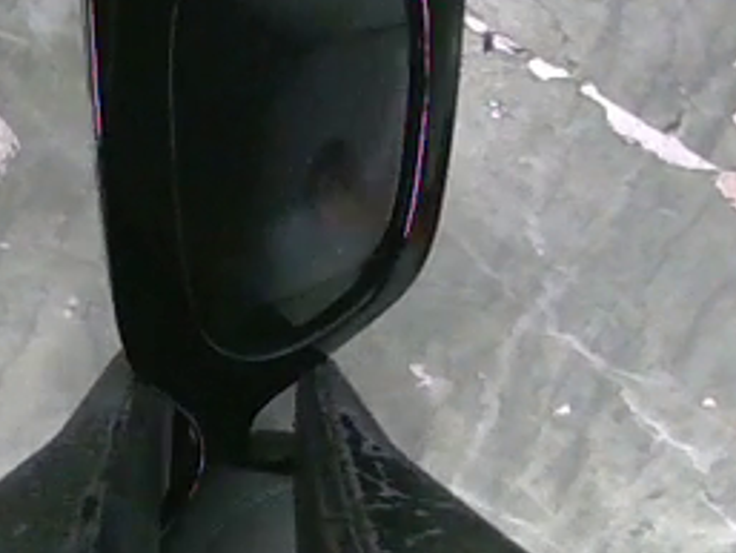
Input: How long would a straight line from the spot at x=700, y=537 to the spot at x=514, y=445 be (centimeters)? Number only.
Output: 4.7
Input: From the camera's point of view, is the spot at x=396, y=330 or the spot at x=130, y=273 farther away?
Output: spot at x=396, y=330
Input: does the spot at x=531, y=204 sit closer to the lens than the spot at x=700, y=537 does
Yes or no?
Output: yes
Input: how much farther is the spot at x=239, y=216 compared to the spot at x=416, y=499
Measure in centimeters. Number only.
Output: 2.4
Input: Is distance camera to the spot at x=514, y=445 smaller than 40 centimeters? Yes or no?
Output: yes
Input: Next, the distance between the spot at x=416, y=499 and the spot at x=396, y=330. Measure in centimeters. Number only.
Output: 7.2
